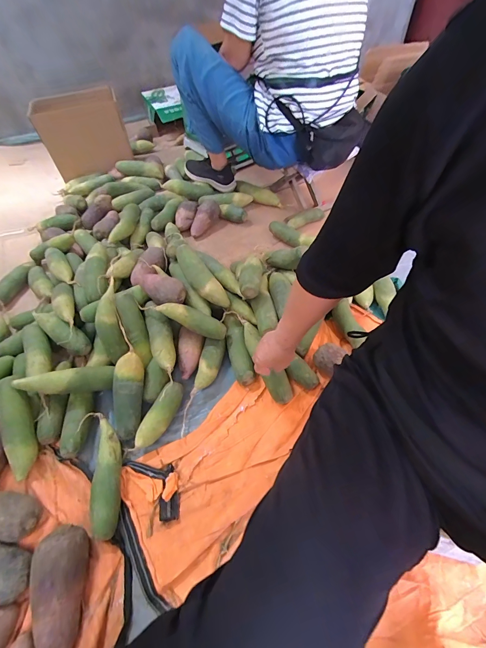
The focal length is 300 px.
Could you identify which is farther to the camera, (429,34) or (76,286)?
(429,34)

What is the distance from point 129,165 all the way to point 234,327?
1000 mm

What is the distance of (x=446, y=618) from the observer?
1.527 feet

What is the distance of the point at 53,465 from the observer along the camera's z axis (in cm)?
64.1

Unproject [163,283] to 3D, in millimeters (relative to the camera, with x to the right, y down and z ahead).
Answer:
(-204, -103, 767)

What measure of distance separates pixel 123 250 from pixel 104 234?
0.305 feet

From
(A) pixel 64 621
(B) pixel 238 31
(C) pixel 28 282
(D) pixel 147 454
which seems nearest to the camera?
(A) pixel 64 621

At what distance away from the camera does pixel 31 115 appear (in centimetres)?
120.3

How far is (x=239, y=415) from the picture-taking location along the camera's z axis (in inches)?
27.22

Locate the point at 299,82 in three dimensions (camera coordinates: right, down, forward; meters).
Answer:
(0.156, -0.661, 0.819)

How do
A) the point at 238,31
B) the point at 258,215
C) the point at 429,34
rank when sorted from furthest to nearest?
1. the point at 429,34
2. the point at 258,215
3. the point at 238,31

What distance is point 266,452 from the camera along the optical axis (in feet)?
2.112

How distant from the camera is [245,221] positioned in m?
1.183

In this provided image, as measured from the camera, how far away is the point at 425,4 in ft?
5.963

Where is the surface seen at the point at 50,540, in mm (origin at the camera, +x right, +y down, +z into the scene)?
(-327, 368, 508)

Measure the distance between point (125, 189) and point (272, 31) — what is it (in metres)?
0.753

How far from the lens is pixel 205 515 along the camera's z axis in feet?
1.875

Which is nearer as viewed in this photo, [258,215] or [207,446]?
[207,446]

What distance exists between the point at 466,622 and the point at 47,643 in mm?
648

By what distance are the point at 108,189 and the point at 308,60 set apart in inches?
32.61

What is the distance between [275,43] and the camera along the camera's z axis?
793mm

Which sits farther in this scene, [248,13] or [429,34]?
[429,34]

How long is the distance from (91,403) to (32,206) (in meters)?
1.143
